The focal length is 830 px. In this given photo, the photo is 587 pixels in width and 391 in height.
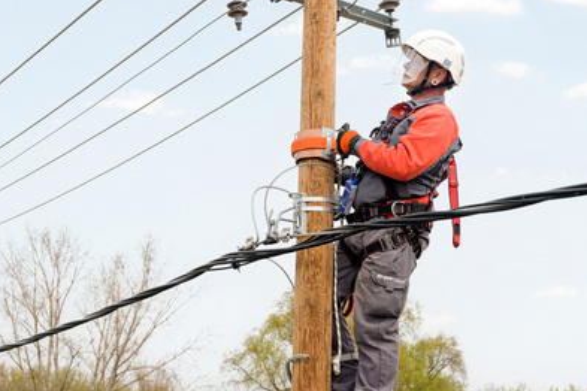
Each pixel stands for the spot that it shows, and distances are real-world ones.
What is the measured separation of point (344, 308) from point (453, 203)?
92 centimetres

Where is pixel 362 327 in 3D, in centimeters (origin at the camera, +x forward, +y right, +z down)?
(456, 37, 72)

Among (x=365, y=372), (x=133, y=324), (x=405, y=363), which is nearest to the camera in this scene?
(x=365, y=372)

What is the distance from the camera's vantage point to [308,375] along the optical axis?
467 cm

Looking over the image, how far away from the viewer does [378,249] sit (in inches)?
182

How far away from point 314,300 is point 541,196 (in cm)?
171

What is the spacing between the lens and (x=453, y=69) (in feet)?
16.0

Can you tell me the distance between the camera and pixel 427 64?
4891mm

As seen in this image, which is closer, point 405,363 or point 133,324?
point 133,324

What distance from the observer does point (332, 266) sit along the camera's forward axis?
4823 millimetres

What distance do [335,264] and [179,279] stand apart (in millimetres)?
1225

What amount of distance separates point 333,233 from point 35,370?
2632 centimetres

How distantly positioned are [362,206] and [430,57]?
3.17 feet

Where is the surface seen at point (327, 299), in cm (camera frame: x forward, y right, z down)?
(476, 20, 59)

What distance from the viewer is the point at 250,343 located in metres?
33.6

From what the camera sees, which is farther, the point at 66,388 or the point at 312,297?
the point at 66,388

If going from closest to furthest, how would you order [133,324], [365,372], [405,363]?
[365,372]
[133,324]
[405,363]

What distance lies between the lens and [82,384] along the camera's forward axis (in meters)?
29.0

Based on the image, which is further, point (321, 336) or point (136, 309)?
point (136, 309)

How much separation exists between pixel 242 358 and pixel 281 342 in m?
1.80

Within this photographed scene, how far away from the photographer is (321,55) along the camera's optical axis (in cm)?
513

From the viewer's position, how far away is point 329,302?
15.7 ft

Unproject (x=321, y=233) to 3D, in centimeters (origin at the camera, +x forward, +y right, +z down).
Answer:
(440, 15, 20)
